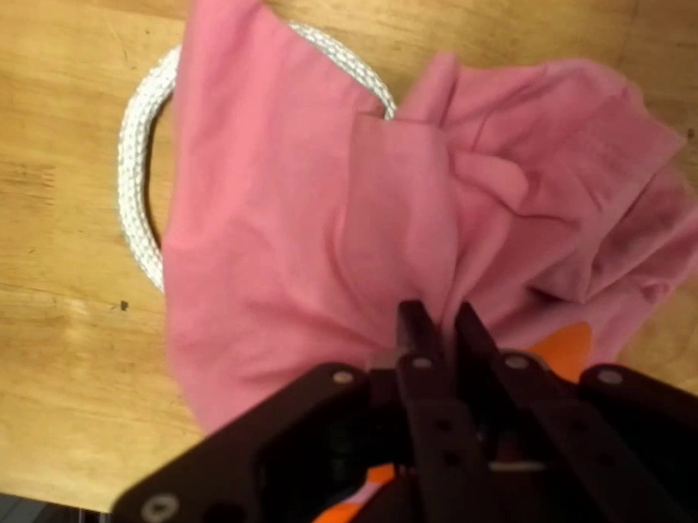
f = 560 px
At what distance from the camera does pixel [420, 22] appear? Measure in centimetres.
25 cm.
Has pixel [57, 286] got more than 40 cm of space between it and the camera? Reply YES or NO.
NO.
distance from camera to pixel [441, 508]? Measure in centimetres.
8 cm.
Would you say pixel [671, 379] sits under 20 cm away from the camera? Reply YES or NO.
NO.
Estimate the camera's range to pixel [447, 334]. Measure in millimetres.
163 mm.
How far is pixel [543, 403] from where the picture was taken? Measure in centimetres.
11 cm.
